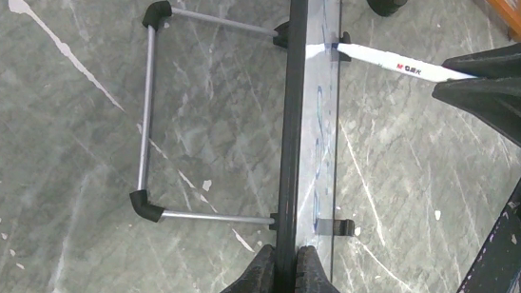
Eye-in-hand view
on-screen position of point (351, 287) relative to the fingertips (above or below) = below
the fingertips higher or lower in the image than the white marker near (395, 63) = lower
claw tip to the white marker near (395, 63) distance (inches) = 6.0
